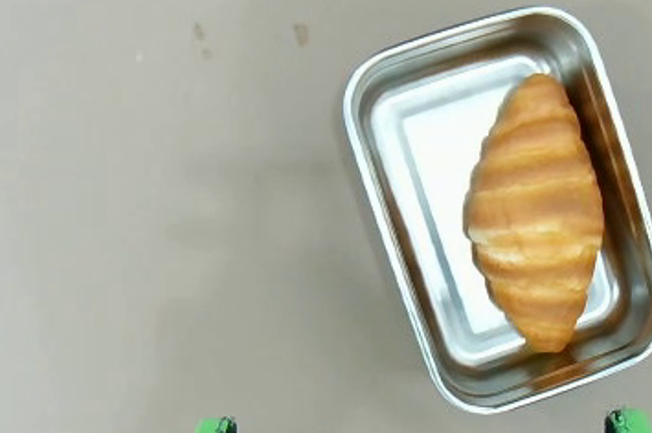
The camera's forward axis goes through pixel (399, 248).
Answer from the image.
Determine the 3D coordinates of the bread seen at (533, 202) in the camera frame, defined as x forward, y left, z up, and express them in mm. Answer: [322, -66, 22]
